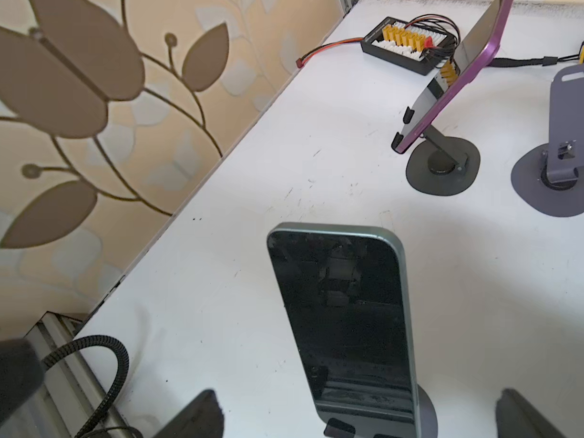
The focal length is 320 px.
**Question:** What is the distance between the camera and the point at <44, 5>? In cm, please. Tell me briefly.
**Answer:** From the lens, the point at <44, 5> is about 41.4 cm away.

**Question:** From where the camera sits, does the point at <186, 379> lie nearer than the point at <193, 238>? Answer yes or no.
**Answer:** yes

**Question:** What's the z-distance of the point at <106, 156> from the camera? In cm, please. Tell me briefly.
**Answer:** From where the picture was taken, the point at <106, 156> is about 50.3 cm away.

